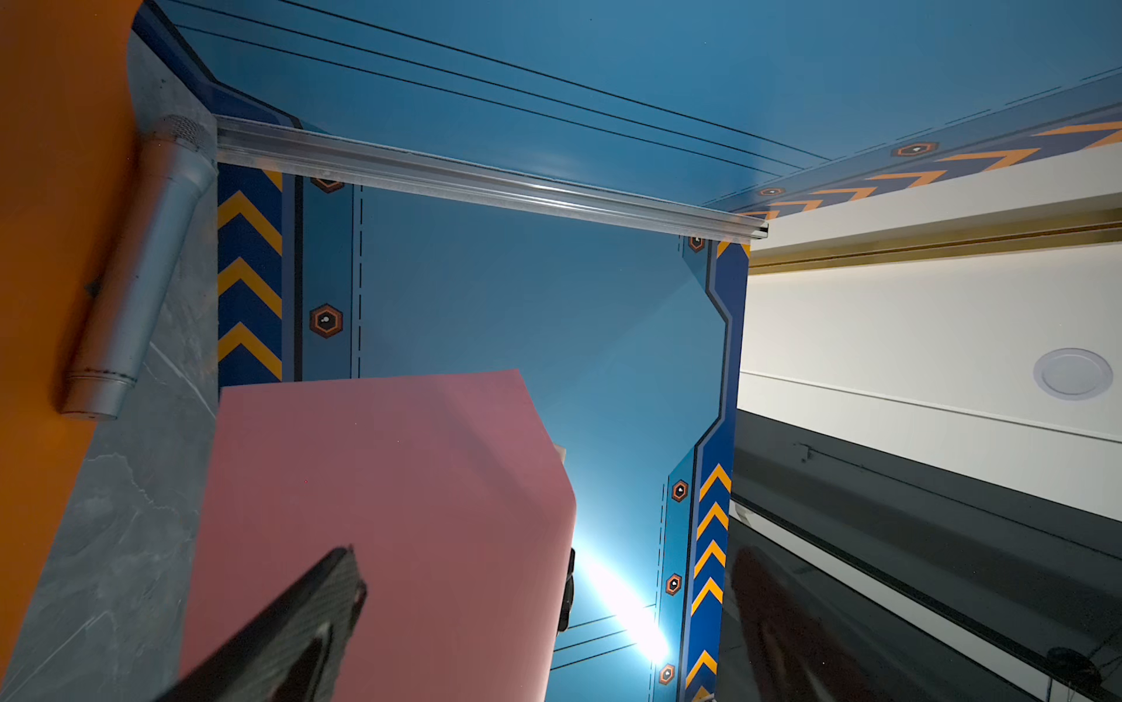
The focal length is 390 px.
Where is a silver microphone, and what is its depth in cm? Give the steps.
Pixel: (177, 171)
Edges: (93, 419), (192, 120)
Size in the image = sqrt((192 - 93)^2 + (419 - 120)^2) = 315 px
Real size: about 23.0 cm
Depth = focal length * real size / size in the image = 390 * 23.0 / 315 = 28.5 cm
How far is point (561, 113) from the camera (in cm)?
44.5
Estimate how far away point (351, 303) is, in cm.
58.8
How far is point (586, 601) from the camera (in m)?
0.778
